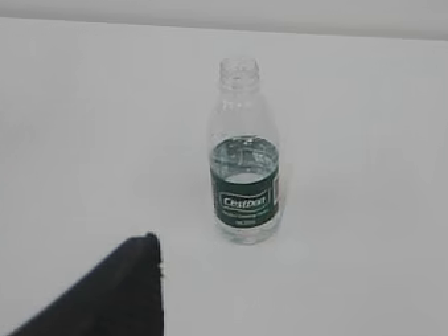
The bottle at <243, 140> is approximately 6 centimeters in width.
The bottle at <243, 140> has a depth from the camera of 51 centimeters.
